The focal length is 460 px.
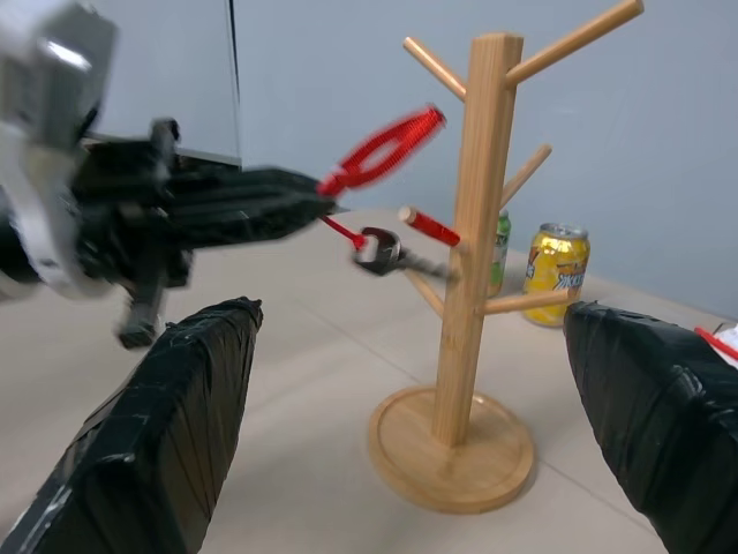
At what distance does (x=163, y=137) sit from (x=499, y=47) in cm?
16.6

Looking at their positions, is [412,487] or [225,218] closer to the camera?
[225,218]

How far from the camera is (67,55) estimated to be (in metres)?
0.139

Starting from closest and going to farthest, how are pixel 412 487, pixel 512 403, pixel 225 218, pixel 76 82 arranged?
pixel 76 82 < pixel 225 218 < pixel 412 487 < pixel 512 403

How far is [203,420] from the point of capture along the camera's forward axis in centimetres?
7.0

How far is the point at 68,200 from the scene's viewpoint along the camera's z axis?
0.178 meters

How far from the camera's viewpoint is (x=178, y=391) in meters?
0.063

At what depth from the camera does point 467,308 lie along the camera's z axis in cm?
28.2

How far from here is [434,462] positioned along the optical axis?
318mm

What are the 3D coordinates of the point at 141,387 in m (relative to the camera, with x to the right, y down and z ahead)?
(-0.031, 0.016, 0.063)

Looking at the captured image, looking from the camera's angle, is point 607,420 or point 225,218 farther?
point 225,218

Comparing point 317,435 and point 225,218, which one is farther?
point 317,435

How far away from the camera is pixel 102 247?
186mm

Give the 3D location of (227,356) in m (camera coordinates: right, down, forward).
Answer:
(-0.025, 0.015, 0.083)

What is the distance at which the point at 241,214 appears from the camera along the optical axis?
188 millimetres

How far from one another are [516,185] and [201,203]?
0.620 ft

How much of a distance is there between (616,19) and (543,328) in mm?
376

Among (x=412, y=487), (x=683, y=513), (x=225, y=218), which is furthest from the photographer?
(x=412, y=487)

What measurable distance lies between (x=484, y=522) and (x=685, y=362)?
268 millimetres

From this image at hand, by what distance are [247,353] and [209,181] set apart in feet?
0.399

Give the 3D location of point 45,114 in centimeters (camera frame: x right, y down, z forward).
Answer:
(-10.5, -5.3, 14.8)

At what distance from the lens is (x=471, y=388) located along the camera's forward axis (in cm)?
32.0
